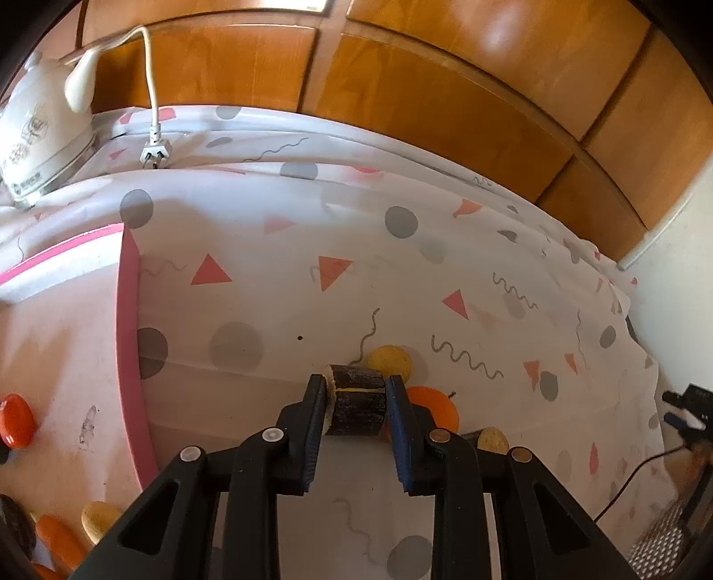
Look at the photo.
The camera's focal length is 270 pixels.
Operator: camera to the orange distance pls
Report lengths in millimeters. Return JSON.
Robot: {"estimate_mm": 125}
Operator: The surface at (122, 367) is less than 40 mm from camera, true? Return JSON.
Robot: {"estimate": false}
